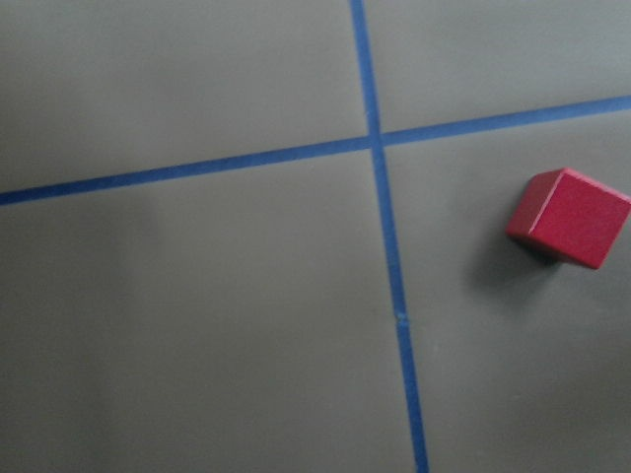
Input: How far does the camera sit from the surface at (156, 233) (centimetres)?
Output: 34.9
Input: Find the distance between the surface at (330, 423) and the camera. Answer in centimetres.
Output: 35.4
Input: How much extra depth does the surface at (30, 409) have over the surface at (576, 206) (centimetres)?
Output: 10.2
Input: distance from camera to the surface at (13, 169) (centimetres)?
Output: 35.3
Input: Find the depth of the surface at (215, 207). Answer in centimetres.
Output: 34.2
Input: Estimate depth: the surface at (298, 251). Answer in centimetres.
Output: 34.0
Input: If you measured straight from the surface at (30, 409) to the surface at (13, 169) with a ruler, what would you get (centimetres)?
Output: 19.6
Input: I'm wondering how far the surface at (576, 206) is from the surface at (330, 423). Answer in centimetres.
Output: 23.1
